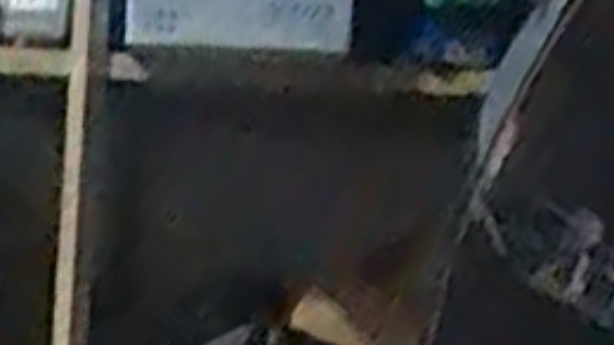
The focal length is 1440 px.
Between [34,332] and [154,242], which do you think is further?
[154,242]

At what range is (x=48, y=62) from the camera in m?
1.560

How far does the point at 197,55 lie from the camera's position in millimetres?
1527

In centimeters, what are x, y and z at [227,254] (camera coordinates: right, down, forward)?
(-9.0, 9.3, 164.6)

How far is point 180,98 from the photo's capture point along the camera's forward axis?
1.557 metres

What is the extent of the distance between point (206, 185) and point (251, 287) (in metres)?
0.129

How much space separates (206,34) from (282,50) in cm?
8.7

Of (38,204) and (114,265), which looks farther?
(114,265)

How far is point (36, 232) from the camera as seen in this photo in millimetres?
1543

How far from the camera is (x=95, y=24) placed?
5.162ft

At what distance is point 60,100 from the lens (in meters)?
1.568

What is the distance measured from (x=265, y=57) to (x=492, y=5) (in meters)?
0.236

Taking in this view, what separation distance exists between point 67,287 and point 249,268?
23.4 centimetres

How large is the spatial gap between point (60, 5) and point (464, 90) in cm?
45.3

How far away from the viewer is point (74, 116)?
155.9 cm

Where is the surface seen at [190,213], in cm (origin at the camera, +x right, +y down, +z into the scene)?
(-13.4, 4.8, 165.7)

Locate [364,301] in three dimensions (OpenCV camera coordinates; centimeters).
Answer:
(6.4, 14.4, 163.3)

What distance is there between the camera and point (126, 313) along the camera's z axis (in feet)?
5.707

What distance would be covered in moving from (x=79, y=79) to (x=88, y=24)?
6.2 cm

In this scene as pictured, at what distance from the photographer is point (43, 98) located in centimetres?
157.0
